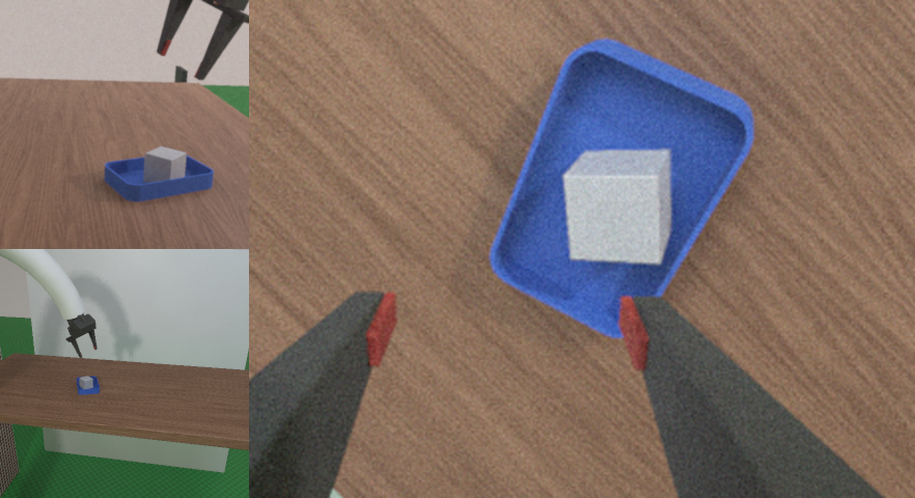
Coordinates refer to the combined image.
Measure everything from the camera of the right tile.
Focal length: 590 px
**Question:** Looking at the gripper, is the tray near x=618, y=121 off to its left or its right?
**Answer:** Right

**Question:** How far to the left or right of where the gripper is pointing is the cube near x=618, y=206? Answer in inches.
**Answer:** Right by 1.5 inches

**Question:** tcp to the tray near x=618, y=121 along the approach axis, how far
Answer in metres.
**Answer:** 0.117 metres

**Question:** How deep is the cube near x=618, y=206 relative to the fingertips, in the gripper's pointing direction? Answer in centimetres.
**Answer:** 8.5 centimetres

